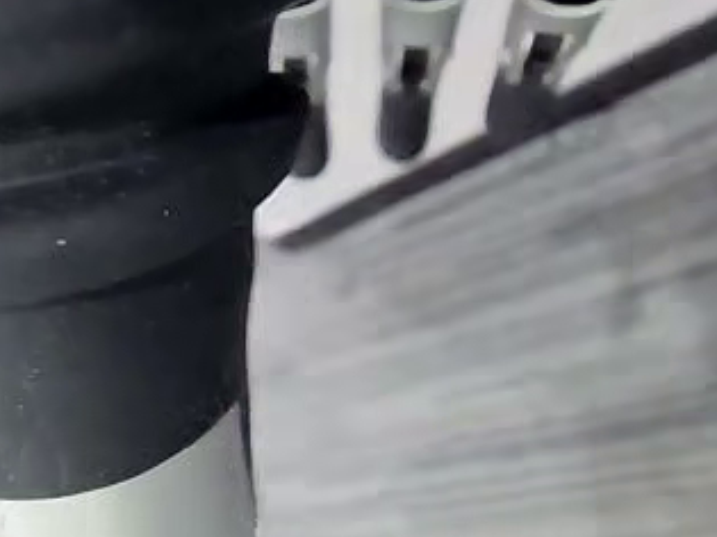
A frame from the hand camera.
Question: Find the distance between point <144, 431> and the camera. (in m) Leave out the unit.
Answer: 0.135

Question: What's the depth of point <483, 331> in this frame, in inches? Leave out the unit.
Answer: 25.2

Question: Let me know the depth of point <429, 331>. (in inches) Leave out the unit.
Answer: 26.5

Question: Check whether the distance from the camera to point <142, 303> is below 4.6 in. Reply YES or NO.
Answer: YES

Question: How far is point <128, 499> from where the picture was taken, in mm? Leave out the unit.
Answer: 151

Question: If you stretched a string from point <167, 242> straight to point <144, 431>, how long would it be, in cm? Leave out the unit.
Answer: 6.5

